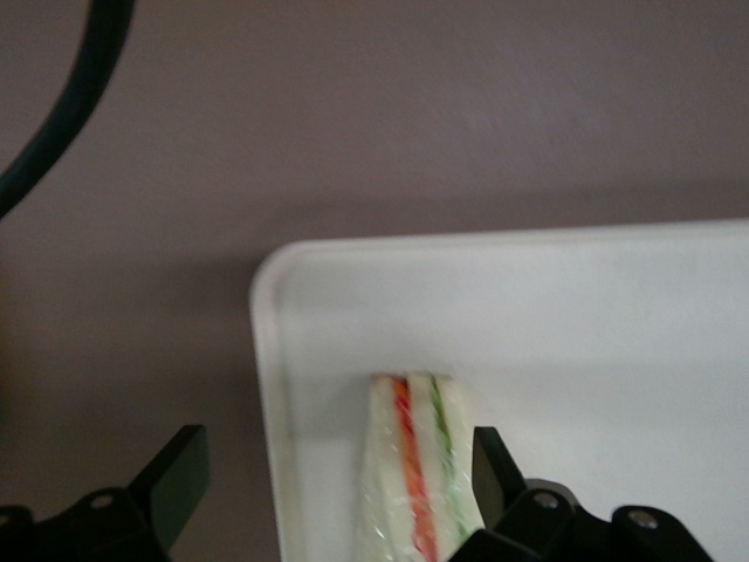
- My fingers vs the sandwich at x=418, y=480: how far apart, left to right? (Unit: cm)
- Estimate: 3.1 cm right.
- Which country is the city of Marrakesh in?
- Marrakesh is in Morocco.
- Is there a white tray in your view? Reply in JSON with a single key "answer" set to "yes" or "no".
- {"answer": "yes"}
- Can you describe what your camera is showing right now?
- A plastic-wrapped sandwich with red and green filling lies in a white tray on a brownish surface, with my black gripper fingers at the bottom and a dark curved cable or tube at the upper left.
